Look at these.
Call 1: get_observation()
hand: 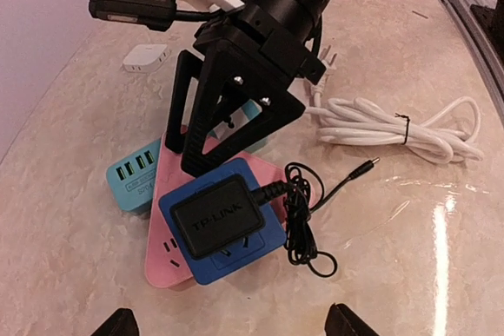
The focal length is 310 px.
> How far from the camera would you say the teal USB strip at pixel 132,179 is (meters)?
0.274
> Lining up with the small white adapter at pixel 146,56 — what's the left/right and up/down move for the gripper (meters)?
0.122 left; 0.053 up
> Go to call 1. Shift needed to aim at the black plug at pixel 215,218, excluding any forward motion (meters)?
0.006 left; 0.014 up
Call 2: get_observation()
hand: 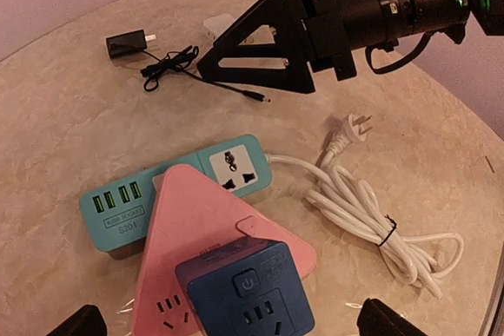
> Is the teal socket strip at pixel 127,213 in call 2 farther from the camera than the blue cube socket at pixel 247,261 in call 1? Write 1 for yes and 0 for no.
1
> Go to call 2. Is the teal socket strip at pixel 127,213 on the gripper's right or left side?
left
